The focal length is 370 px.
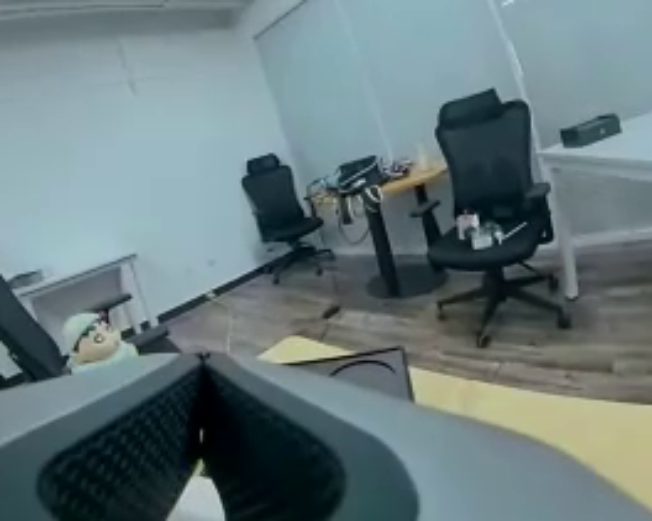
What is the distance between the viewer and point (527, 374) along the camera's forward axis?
149.3 cm

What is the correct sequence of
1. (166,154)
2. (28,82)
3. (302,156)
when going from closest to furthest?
(28,82), (166,154), (302,156)

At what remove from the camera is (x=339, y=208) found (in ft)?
6.855

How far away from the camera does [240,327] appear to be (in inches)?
99.45

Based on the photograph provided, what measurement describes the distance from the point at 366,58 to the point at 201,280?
2.235 m

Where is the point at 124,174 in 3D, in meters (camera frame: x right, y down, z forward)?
(-1.552, -0.640, 2.570)

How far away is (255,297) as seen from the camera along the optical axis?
298.2 centimetres

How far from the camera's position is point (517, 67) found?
2.038 meters

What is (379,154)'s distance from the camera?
289.5 cm

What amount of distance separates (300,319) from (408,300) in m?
0.670

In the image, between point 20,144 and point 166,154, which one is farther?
point 166,154

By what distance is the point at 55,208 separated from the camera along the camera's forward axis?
2208 millimetres

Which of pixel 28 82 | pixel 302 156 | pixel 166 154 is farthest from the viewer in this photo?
pixel 302 156

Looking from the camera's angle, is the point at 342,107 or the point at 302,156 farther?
the point at 302,156

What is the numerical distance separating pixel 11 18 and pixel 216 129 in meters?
1.953

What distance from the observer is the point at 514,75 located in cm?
206.9

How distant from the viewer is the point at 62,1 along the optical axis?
171.7cm

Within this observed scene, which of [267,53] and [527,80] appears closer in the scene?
[527,80]

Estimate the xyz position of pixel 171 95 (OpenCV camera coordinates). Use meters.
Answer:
(-1.287, -1.413, 2.801)

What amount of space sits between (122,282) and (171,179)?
960 millimetres

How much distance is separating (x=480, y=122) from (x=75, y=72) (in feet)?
9.293

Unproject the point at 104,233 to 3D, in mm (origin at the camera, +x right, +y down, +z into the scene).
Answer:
(-1641, -150, 2490)

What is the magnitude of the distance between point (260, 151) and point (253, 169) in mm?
209
